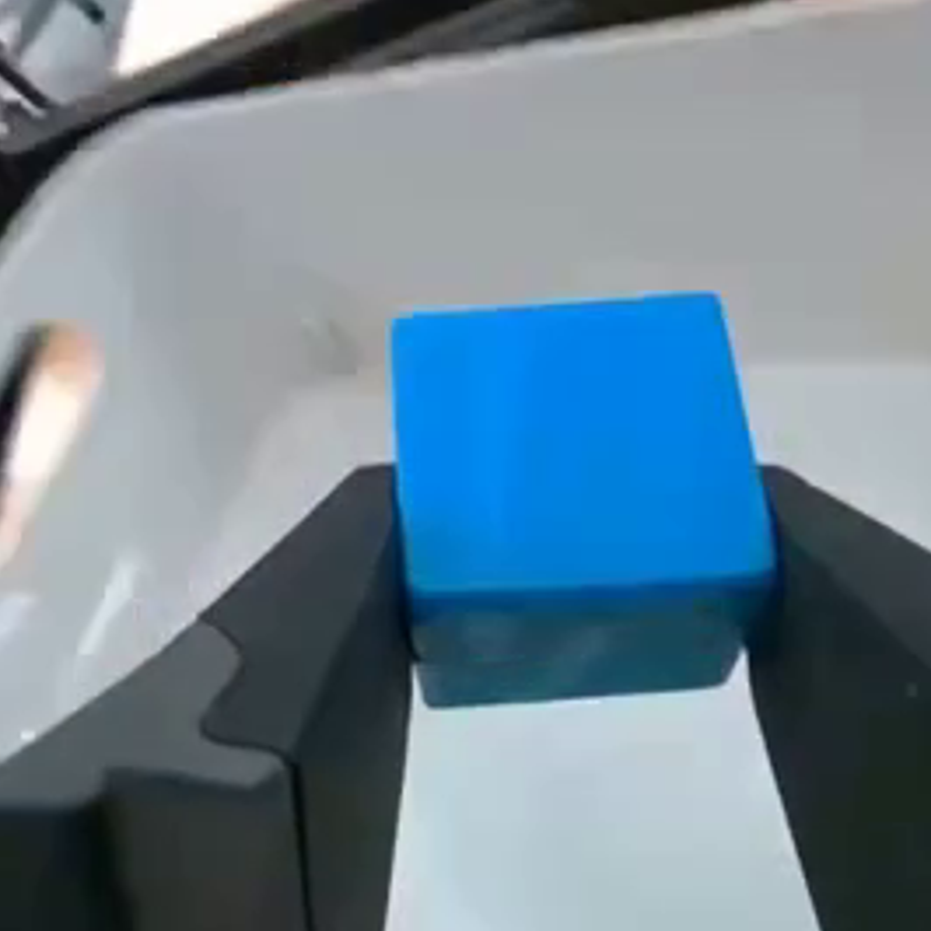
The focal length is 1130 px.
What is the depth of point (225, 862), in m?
0.047
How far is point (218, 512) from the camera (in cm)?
24.7
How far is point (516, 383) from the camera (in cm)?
9.7
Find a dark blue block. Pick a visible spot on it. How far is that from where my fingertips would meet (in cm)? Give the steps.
Where the fingertips would meet: pixel (572, 515), depth ≈ 10.9 cm
Dark blue block: pixel (582, 491), depth ≈ 9.1 cm
Forward = object depth - fingertip depth = 9.1 - 10.9 = -1.8 cm
Right of the fingertips ≈ -0.1 cm
Down from the fingertips ≈ -0.5 cm
Total distance = √(forward² + right² + down²) = √((-1.8)² + (-0.1)² + (-0.5)²) = 1.9 cm
